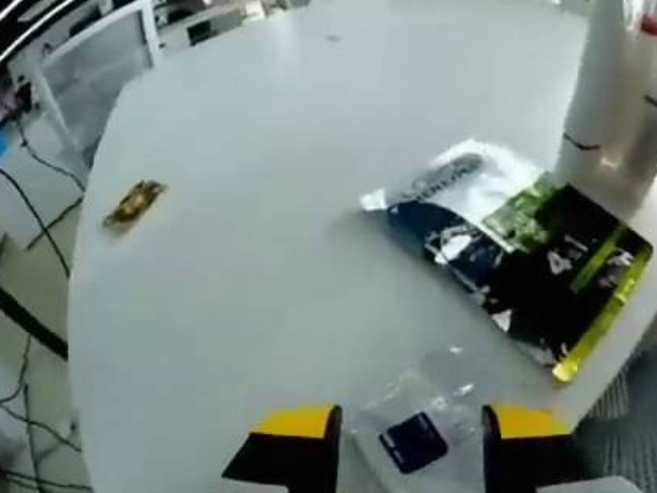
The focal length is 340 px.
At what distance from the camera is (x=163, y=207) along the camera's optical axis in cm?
27.5

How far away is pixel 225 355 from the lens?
17.0 cm

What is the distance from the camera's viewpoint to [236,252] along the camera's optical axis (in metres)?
0.216

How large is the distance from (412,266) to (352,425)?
0.290 feet

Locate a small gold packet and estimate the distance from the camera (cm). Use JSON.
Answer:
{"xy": [132, 204], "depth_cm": 29.3}

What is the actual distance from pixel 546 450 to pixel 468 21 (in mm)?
704

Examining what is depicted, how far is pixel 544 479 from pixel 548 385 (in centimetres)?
8.2

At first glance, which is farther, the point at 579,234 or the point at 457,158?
the point at 457,158

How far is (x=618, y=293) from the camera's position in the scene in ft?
0.422

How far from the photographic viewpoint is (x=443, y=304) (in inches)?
6.21

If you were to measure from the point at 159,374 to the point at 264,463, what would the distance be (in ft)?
0.423

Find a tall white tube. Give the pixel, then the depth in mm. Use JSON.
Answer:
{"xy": [598, 50], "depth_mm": 116}

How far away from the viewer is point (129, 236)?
26.4 centimetres

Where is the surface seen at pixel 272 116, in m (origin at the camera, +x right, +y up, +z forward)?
(-0.063, 0.134, 0.336)

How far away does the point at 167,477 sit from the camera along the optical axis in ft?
0.431

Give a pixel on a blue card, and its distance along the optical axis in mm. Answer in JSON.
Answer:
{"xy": [411, 442], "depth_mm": 121}

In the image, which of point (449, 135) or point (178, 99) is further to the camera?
point (178, 99)

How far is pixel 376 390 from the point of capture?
0.139 m

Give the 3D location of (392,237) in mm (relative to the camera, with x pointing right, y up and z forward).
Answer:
(36, 5, 192)

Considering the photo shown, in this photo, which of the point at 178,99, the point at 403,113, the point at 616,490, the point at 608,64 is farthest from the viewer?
the point at 178,99
